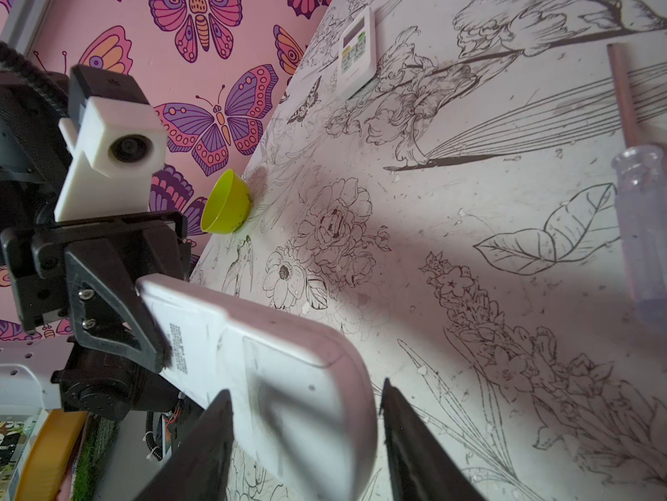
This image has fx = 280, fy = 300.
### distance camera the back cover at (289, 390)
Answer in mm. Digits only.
88

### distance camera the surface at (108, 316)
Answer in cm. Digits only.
16.1

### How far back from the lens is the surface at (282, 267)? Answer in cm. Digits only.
34.0

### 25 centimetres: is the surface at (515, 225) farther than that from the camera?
No

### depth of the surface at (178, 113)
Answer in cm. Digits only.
53.8

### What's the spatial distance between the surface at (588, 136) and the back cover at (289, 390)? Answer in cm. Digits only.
19.7

